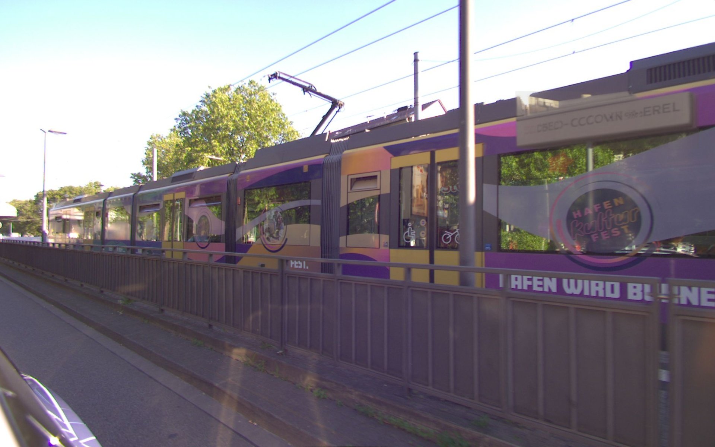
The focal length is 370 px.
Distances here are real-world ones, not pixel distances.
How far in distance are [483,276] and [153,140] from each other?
2590 inches

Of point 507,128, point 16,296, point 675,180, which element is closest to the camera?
point 675,180

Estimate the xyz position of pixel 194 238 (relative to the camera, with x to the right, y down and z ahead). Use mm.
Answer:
(-4339, 425, 10260)

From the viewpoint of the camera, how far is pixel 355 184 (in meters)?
6.59

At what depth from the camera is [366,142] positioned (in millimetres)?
6617

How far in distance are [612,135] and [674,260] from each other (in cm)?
138

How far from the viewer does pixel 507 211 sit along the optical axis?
4.79 metres

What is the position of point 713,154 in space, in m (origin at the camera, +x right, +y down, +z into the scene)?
(3.44, -0.62, 3.53)

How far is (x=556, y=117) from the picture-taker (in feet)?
14.4

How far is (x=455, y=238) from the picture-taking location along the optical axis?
5271mm

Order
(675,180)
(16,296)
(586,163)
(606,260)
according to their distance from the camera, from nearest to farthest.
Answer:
(675,180)
(606,260)
(586,163)
(16,296)

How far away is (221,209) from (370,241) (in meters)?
4.92

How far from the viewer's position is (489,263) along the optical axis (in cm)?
488

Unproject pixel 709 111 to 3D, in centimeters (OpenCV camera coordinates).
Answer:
(344, -103, 358)

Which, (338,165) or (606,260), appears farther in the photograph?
(338,165)

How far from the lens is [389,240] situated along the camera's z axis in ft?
19.7

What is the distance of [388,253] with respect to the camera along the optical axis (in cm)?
596

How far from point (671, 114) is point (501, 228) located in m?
2.01

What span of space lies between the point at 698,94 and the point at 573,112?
1069mm

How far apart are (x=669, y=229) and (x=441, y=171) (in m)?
4.49

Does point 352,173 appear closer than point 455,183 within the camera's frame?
No

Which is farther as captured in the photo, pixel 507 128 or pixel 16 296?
pixel 16 296

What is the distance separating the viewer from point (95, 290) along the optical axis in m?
7.55
